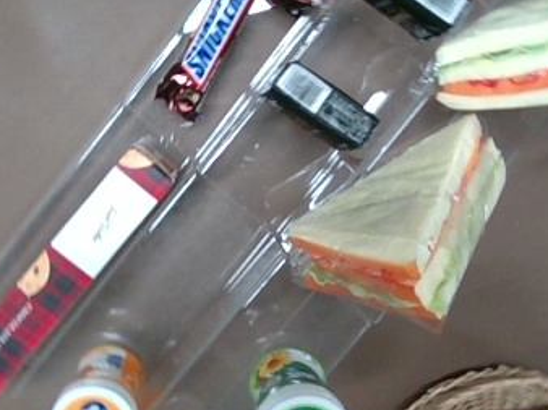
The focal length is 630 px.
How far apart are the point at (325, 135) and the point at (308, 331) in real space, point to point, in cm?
around 21.2 centimeters

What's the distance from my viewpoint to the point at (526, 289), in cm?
around 59.0 centimeters

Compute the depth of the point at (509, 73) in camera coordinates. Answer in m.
around 0.372 meters

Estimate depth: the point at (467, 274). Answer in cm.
around 58.4 centimeters

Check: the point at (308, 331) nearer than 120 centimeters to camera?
yep

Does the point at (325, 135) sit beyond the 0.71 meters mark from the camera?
nope

